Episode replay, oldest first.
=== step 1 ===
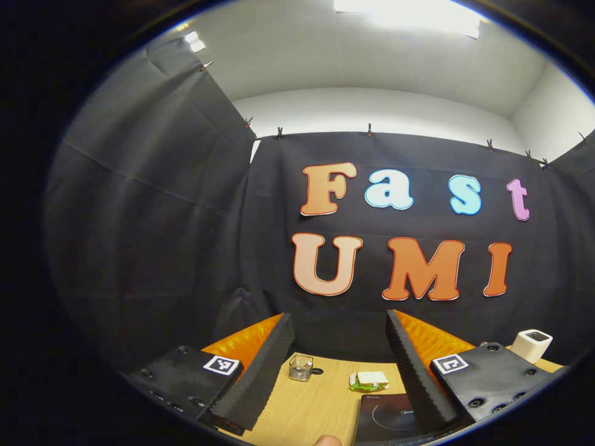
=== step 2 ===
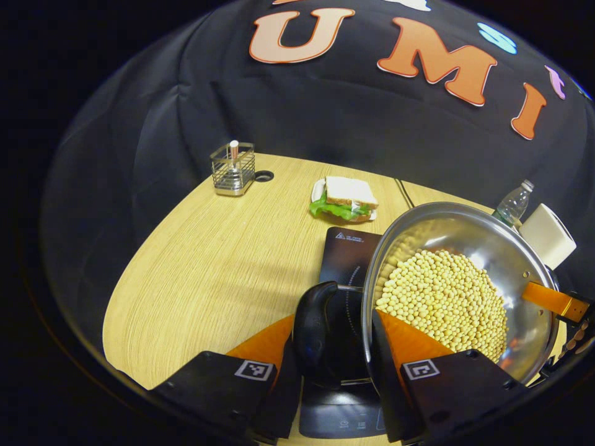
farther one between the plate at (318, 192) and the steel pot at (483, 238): plate
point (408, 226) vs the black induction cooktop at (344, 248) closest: point (408, 226)
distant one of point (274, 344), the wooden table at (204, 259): wooden table at (204, 259)
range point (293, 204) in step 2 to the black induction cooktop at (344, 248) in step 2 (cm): 18.4
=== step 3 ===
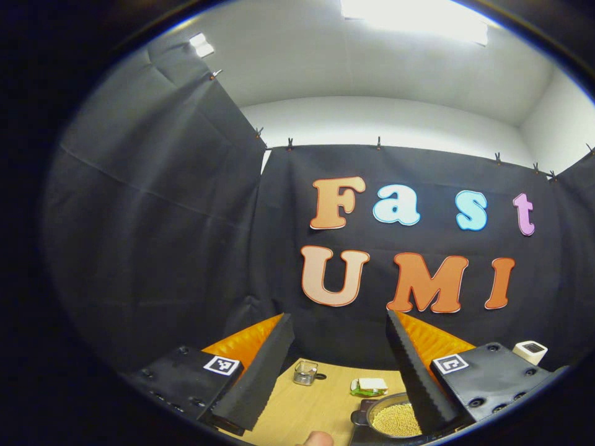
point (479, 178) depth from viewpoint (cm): 71.2
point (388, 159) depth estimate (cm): 97.7
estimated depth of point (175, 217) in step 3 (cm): 58.5
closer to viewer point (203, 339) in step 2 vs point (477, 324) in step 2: point (477, 324) in step 2
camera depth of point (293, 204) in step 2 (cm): 41.8
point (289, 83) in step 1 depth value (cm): 219.6
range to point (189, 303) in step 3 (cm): 59.7
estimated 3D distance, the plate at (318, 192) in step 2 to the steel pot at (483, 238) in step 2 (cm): 34.6
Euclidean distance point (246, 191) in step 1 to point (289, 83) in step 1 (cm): 235.0
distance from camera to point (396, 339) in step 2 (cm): 7.9
